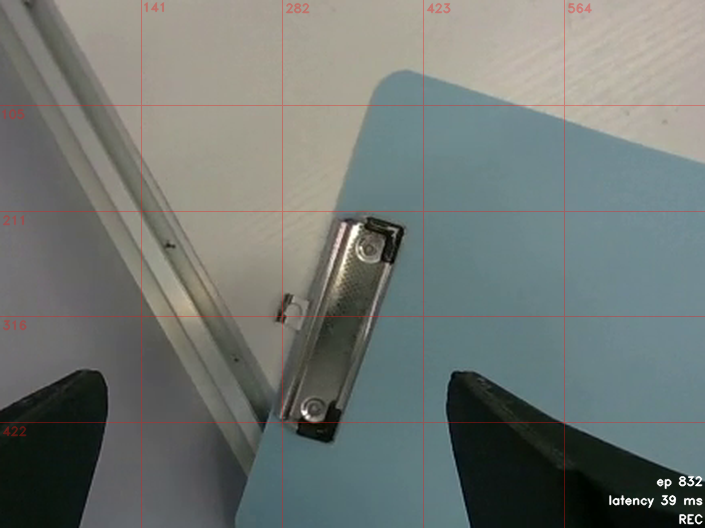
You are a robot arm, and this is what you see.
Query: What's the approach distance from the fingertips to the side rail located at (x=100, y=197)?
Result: 126 millimetres
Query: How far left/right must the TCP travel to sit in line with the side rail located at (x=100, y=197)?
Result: Left: 78 millimetres
